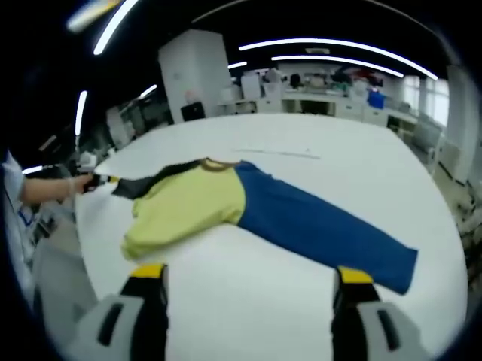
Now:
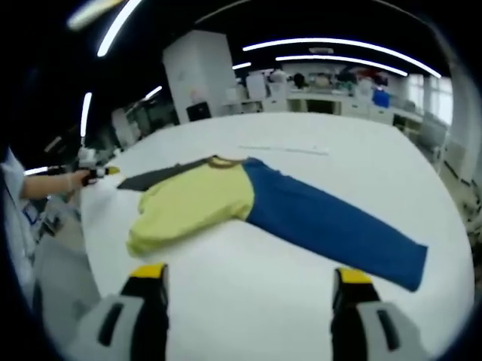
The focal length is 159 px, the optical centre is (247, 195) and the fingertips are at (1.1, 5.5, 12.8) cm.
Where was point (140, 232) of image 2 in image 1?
[134, 236]
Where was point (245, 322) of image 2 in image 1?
[240, 323]
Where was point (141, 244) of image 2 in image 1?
[135, 248]
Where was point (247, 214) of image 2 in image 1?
[238, 219]
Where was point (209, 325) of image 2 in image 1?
[206, 325]
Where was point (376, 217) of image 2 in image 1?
[366, 221]
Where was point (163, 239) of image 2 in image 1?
[157, 243]
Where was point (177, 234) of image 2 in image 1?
[171, 238]
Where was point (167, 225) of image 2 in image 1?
[161, 229]
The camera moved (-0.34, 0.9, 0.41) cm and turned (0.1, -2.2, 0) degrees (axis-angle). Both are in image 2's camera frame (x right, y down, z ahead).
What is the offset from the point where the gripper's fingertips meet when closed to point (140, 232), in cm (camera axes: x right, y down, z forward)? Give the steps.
Same point in image 1: (134, 236)
Lens distortion: too large to triangulate
Depth ≈ 21.6 cm
Right of the camera ≈ -18.1 cm
Down from the camera ≈ 6.2 cm
Offset = (right, down, depth) − fingertips = (-18.1, 6.2, 21.6) − (1.1, 5.5, 12.8) = (-19.2, 0.7, 8.8) cm
Between the fingers? no
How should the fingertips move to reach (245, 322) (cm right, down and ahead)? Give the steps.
Same point in image 1: (240, 323)
Lens distortion: too large to triangulate
Depth ≈ 13.4 cm
Right of the camera ≈ -0.3 cm
Down from the camera ≈ 14.1 cm
Offset = (right, down, depth) − fingertips = (-0.3, 14.1, 13.4) − (1.1, 5.5, 12.8) = (-1.4, 8.6, 0.6) cm
Between the fingers? no
